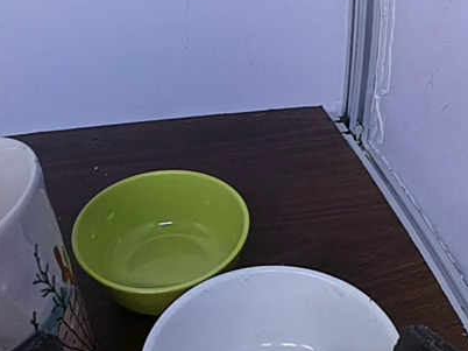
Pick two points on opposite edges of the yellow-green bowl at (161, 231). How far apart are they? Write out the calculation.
Physical size ≈ 11.0 cm
Opposite edges: (93, 276), (231, 187)
Apparent size = √((231 − 93)² + (276 − 187)²) = 164 px
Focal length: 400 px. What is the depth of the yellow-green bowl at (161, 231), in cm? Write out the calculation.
Depth = focal length × physical size / apparent size = 400 × 11.0 / 164 = 26.8 cm
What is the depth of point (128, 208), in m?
0.282
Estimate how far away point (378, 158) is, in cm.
46.1
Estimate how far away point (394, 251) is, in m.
0.276
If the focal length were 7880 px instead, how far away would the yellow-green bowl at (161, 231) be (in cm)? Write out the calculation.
Depth = focal length × physical size / apparent size = 7880 × 11.0 / 164 = 528.5 cm
